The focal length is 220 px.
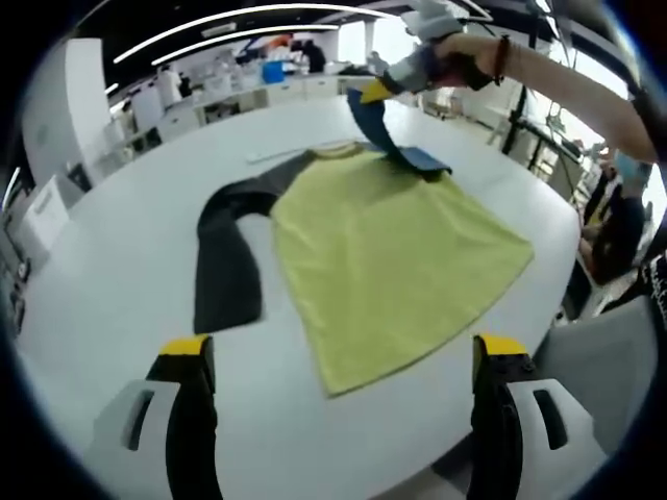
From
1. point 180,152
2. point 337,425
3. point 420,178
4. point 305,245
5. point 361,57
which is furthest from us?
point 361,57

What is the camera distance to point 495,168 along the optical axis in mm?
456

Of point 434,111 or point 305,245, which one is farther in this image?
point 434,111

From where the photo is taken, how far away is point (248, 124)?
649 millimetres

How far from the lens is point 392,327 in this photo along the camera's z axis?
0.199 m

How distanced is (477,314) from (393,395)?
12.7cm

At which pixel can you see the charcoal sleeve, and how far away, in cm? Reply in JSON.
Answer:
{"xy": [224, 260], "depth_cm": 24.9}

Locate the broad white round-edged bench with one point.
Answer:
(104,271)

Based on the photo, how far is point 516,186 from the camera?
1.312 feet

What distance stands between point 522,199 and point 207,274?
1.967 ft

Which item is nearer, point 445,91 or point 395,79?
point 395,79

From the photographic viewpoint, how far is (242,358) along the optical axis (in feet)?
0.572

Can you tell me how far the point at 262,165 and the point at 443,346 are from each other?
44.3cm

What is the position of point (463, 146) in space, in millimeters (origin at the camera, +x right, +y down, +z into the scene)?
(357, -294, 534)

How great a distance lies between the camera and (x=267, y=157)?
0.440 meters

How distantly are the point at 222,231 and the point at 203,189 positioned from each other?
172mm

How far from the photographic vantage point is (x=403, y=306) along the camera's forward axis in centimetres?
21.3

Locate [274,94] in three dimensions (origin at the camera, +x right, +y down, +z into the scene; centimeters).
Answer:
(-67.0, -151.3, 175.4)

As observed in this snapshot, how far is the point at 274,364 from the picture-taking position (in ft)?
0.571
